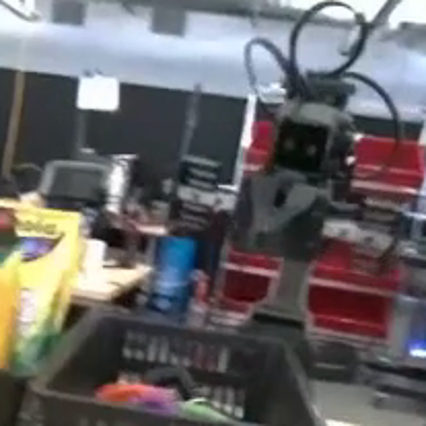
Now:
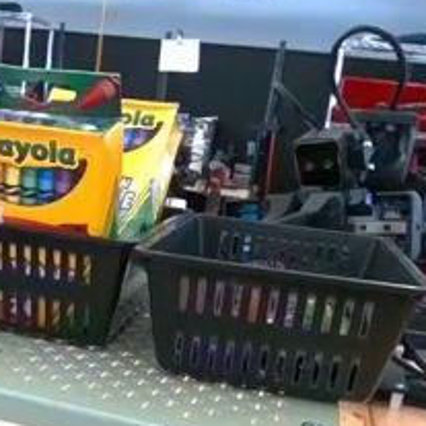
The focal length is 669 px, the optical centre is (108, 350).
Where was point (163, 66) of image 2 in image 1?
[82, 104]
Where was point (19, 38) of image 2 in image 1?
out of view
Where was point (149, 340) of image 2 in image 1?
out of view
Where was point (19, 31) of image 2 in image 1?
out of view
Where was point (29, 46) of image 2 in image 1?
out of view
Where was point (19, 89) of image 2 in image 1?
out of view
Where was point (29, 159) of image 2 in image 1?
out of view
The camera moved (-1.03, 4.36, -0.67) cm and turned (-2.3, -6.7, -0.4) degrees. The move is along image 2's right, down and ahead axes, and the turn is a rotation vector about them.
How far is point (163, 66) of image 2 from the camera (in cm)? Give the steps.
In image 1: (82, 104)
Lens distortion: small
Without the rotation = (82, 104) rotated by (2.3, 6.7, 0.4) degrees = (162, 72)
Shift in y = 72 − 66 = 6 px, too small to triangulate
Estimated depth ≈ 438.8 cm
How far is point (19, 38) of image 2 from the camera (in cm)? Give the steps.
In image 1: out of view, so can't triangulate
Estimated depth ≈ 474.4 cm
